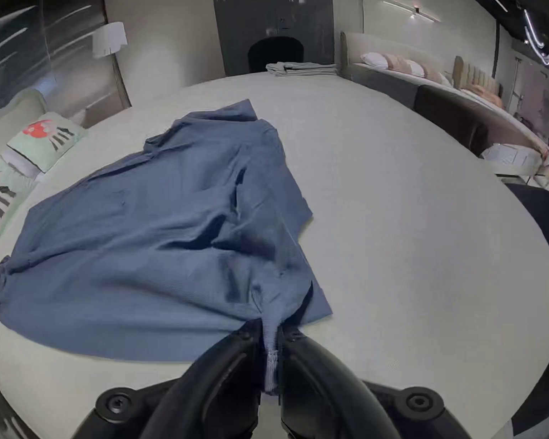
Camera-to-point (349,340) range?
Close to 10.6cm.
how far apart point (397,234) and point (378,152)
Roughly 14.8cm.
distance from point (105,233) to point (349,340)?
Around 23.7cm, point to point.
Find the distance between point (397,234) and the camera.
Estimated at 15.7cm.
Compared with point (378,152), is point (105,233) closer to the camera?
yes
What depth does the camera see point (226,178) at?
About 20.9cm.
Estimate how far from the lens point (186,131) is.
The camera is 30.8cm from point (186,131).
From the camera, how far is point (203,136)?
Depth: 29.4cm.
